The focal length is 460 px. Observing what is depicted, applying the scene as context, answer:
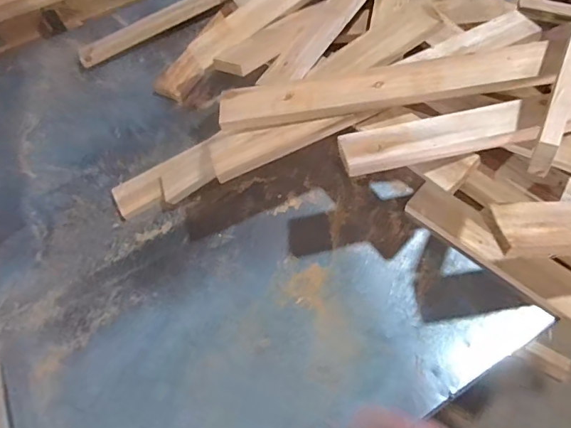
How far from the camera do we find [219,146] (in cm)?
62.6

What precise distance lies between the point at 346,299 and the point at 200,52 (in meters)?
0.473

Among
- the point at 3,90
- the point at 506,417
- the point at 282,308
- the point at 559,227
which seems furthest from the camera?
the point at 506,417

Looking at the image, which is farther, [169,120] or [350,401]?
[169,120]

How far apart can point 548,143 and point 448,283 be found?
0.994ft

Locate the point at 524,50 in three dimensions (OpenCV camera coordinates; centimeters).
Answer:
(31.7, -21.5, 55.9)

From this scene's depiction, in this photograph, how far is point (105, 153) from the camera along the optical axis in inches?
34.80

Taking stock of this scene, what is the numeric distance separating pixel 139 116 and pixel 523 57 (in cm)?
68.1

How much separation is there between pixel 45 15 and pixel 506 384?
4.923 ft

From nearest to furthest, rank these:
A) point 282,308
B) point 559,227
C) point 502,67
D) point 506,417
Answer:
point 559,227, point 502,67, point 282,308, point 506,417

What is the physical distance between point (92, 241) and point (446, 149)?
1.923ft

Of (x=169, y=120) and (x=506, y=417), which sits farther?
(x=506, y=417)

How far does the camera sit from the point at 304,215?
759 millimetres

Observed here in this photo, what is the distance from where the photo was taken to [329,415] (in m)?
0.629

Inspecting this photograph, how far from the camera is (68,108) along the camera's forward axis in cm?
92.8

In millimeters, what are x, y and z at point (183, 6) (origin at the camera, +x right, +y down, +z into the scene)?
(-221, -456, 982)

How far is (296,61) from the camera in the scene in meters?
0.686

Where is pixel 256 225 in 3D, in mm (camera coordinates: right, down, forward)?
(-43, 13, 765)

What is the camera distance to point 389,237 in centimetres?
71.9

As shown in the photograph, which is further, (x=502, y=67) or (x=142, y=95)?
(x=142, y=95)

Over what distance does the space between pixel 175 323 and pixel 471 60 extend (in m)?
0.560

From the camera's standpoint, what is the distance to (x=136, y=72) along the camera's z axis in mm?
946

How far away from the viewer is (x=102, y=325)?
29.57 inches
